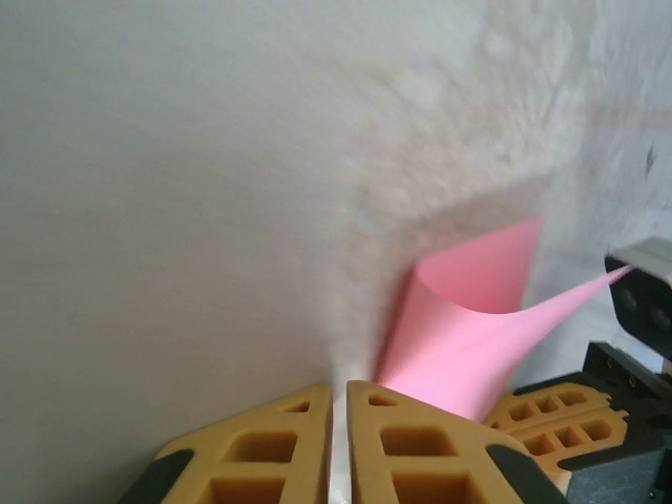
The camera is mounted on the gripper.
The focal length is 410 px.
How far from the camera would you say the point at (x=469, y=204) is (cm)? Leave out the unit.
11.5
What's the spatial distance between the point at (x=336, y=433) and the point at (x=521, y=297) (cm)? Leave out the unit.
10.9
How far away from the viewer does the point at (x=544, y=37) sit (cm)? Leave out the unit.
11.7
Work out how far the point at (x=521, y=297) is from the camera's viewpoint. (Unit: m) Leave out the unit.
0.172
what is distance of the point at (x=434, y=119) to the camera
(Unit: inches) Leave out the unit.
3.6
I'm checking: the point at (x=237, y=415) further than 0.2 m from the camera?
no
